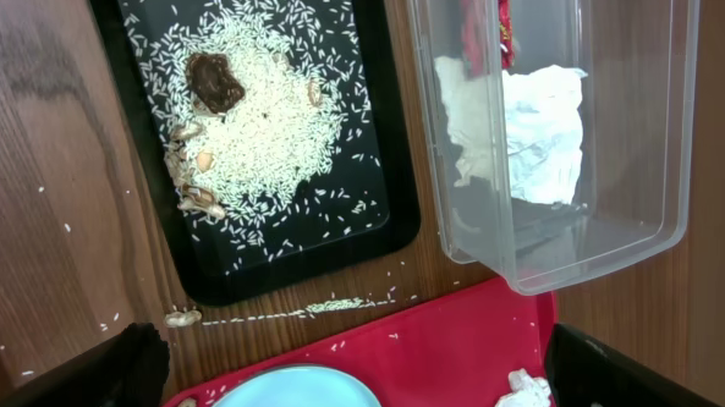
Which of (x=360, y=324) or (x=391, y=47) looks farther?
(x=360, y=324)

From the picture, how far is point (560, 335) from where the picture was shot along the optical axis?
8.9 centimetres

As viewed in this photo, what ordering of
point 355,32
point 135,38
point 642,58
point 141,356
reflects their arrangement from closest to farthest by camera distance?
point 141,356
point 135,38
point 355,32
point 642,58

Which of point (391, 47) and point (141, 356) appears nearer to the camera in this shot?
point (141, 356)

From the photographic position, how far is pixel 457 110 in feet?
1.099

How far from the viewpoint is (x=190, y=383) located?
1.065 feet

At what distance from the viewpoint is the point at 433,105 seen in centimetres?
35.1

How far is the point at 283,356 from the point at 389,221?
0.151 meters

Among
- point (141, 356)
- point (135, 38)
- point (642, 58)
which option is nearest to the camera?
point (141, 356)

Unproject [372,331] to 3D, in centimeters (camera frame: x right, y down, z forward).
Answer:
(0.9, 12.0, 37.2)

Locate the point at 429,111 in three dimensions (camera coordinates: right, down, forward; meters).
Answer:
(0.059, -0.081, 0.353)

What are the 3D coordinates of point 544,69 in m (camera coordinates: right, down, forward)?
(0.170, -0.126, 0.371)

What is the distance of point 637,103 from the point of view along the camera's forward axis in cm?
36.4

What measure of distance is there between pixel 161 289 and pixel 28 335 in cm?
9.4

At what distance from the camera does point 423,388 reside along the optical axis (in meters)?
0.403

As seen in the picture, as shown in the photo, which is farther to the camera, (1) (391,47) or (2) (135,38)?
(1) (391,47)

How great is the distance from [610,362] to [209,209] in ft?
0.930

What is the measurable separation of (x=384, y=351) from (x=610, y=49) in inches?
14.22

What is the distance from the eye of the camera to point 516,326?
1.416 ft

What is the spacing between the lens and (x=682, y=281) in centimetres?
52.0

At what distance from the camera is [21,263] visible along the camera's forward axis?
0.273m

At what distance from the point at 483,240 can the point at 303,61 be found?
20.5 cm

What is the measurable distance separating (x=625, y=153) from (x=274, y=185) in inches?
13.01
